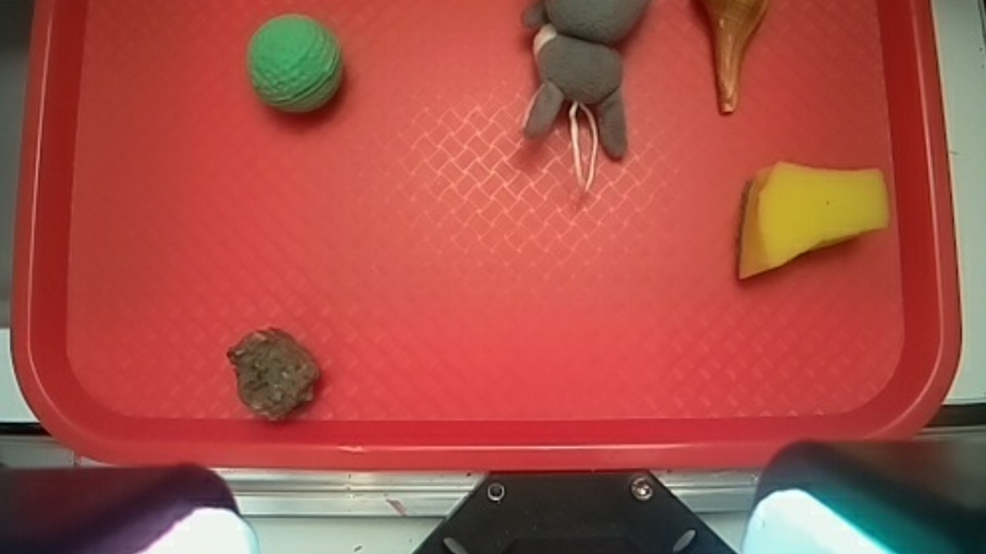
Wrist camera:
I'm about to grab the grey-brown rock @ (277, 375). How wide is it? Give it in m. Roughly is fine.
Approximately 0.04 m.
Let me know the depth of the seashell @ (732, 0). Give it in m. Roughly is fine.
Approximately 0.29 m.
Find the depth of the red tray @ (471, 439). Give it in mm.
Approximately 282 mm.
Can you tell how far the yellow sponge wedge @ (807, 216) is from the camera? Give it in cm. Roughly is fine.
Approximately 28 cm.
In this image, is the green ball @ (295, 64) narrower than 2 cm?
No.
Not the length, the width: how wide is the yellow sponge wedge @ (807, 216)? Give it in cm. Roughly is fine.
Approximately 4 cm.
